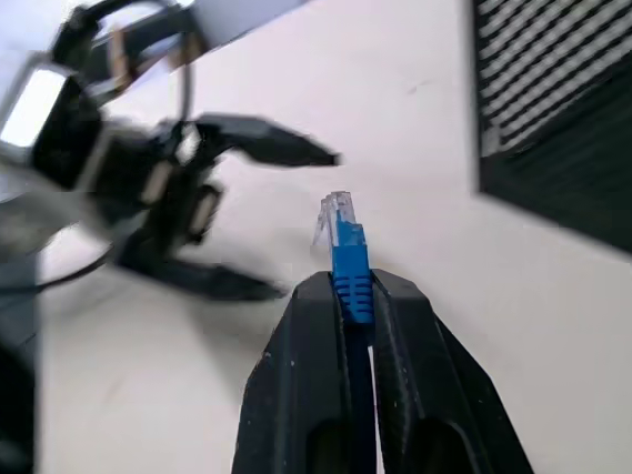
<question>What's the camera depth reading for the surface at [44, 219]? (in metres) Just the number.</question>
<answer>0.249</answer>
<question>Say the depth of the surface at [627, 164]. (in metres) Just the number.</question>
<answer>0.200</answer>
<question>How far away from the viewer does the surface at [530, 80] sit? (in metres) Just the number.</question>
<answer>0.211</answer>
